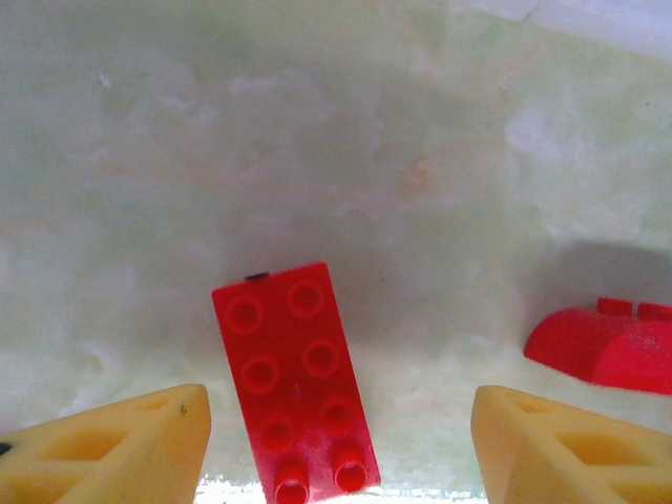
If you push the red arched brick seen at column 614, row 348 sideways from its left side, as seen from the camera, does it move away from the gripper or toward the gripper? away from the gripper
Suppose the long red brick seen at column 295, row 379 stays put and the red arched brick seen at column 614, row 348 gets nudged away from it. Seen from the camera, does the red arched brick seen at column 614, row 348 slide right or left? right
